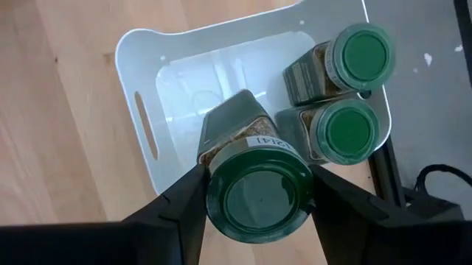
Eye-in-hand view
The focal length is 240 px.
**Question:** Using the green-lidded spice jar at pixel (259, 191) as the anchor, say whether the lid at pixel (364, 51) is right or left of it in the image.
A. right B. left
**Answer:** A.

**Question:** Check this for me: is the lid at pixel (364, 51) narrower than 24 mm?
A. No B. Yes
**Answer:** A.

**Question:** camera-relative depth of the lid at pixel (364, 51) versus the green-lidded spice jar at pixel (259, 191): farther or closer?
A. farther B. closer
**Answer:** A.

